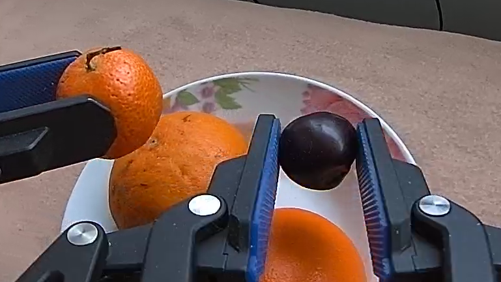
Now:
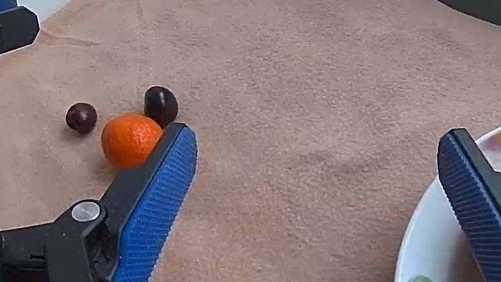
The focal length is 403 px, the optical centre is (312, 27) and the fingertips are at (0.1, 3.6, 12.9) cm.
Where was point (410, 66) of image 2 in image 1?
[143, 53]
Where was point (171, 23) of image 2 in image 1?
out of view
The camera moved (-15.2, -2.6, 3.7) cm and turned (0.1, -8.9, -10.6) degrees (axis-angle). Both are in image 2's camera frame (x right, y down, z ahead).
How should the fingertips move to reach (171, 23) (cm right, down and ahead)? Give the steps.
In image 1: out of view, so can't triangulate
Estimated depth ≈ 33.8 cm
Right of the camera ≈ -12.4 cm
Down from the camera ≈ -0.3 cm
Offset = (right, down, depth) - fingertips = (-12.4, -0.3, 33.8) - (0.1, 3.6, 12.9) = (-12.5, -3.9, 20.9) cm
Between the fingers? no
